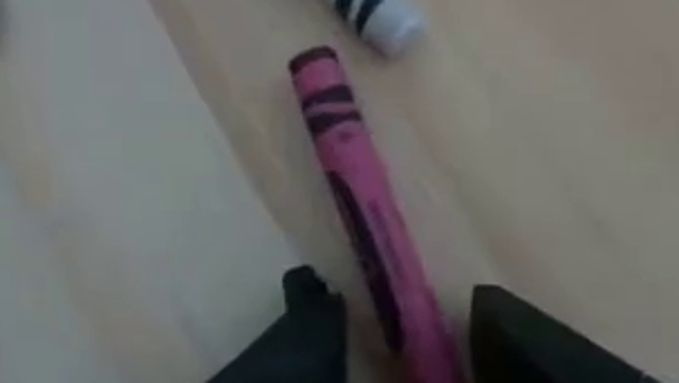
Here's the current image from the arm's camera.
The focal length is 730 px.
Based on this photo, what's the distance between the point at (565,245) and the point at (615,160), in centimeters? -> 1.6
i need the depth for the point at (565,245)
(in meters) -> 0.111
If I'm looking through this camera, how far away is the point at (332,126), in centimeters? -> 11.1
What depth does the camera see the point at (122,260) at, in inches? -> 4.3
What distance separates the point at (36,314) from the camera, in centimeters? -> 10.6
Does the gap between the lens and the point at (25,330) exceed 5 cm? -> Yes.
